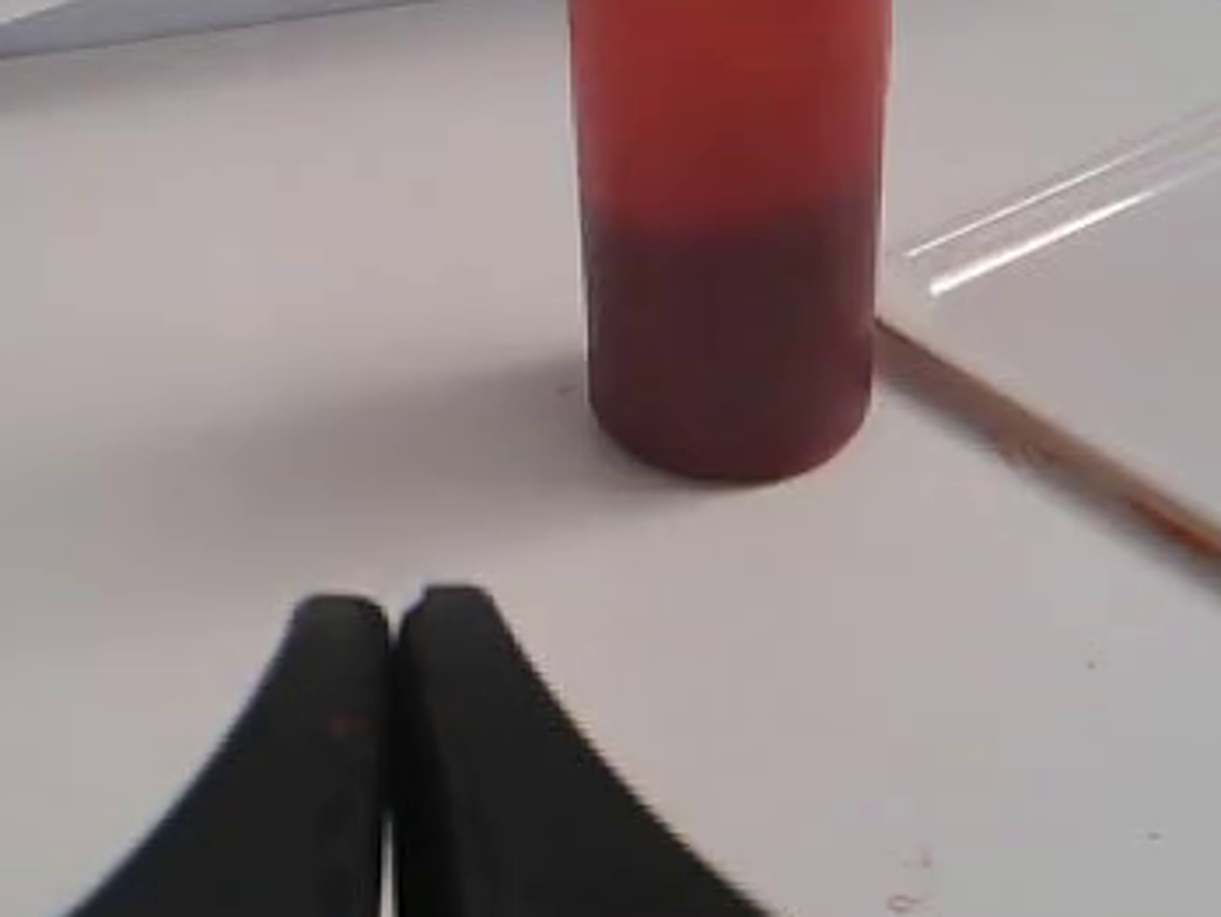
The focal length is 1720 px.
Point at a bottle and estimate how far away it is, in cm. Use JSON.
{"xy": [729, 127], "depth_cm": 36.4}
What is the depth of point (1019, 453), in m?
0.413
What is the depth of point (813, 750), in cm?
34.3
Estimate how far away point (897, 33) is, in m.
0.618
